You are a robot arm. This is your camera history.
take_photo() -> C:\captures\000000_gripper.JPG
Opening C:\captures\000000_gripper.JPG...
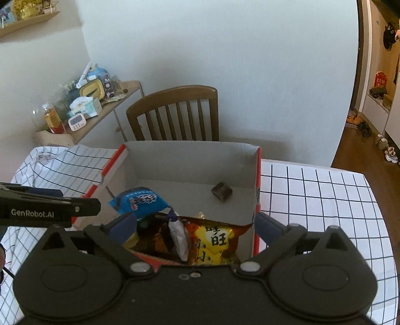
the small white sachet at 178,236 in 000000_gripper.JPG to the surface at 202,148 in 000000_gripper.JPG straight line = 16.9 cm
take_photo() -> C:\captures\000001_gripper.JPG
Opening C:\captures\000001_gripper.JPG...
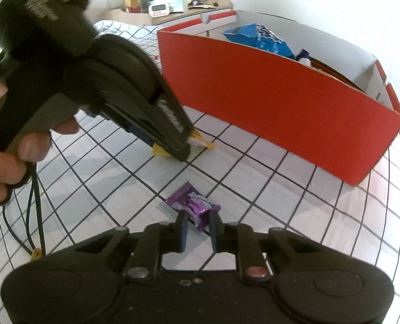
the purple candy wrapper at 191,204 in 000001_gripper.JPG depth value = 15.0 cm
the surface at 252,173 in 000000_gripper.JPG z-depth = 34.9 cm
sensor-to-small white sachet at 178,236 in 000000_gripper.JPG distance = 24.0 cm
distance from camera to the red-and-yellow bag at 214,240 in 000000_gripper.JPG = 22.2 cm
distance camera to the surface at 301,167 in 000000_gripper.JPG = 39.8 cm
